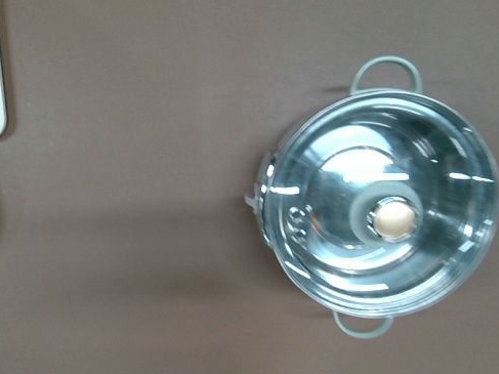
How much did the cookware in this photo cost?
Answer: Can't tell from the photo.
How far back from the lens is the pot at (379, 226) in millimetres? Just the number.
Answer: 374
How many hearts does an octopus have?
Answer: Three hearts
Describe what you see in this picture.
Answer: A shiny metal pot with pale green loop handles and a see-through lid sits on a plain brown surface, with a bit of a light-edged object at the left edge.
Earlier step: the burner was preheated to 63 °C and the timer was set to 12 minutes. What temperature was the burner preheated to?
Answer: The burner was preheated to 63 °C.
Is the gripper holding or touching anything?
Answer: No, nothing can be seen being held or touched by the gripper.
